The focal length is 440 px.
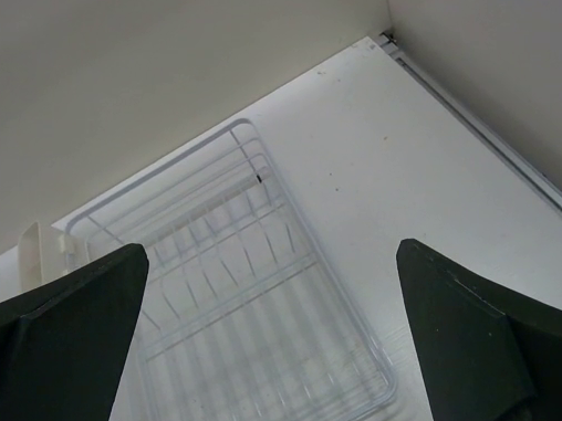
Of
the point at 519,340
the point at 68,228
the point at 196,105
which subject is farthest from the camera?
the point at 196,105

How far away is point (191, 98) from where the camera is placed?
71.4 cm

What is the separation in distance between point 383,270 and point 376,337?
83 mm

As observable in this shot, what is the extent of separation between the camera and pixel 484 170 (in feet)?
1.864

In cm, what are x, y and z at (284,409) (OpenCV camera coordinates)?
(0.5, 22.9, 51.0)

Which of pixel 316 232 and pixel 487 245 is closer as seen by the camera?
pixel 487 245

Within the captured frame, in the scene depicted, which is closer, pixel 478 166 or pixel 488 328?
pixel 488 328

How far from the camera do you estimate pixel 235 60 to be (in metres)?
0.692

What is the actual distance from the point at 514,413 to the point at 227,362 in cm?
52.2

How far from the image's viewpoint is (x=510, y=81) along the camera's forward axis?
535mm

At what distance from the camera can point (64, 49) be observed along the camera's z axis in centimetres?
57.8

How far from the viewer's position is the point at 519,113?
55.4cm

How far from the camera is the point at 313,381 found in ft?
1.686

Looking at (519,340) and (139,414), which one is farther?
(139,414)

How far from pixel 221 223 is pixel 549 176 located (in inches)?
18.15

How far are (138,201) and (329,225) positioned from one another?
13.50 inches

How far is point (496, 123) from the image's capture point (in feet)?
2.020

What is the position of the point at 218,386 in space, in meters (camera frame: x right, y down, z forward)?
(-0.077, 0.218, 0.549)

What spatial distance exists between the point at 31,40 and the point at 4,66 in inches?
2.06

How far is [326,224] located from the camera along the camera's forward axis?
23.95 inches

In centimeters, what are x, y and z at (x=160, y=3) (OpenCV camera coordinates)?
(-16.3, -28.1, 58.2)

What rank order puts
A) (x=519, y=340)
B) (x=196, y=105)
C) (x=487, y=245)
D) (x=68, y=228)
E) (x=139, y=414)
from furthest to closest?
(x=196, y=105) → (x=68, y=228) → (x=139, y=414) → (x=487, y=245) → (x=519, y=340)
